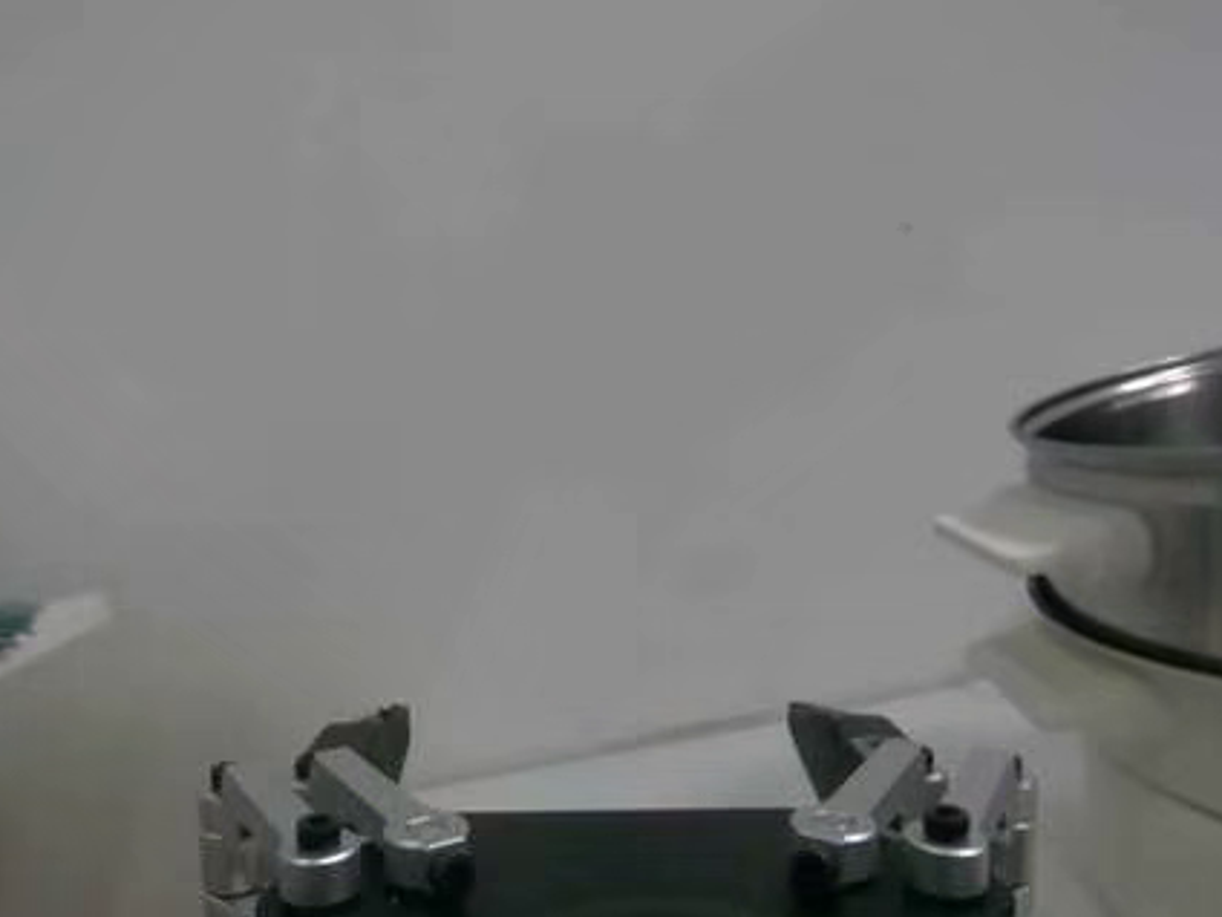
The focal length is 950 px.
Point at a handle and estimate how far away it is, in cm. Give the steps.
Pixel: (1041, 532)
Endpoints: (955, 513), (1148, 560)
Size in the image = sqrt((1148 - 955)**2 + (560 - 513)**2) = 199 px
Physical size ~ 7.6 cm
Distance from the camera = focal length * physical size / size in the image = 950 * 7.6 / 199 = 36.3 cm
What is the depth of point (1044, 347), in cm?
65.4
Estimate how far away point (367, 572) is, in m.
0.724
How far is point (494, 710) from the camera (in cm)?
73.5
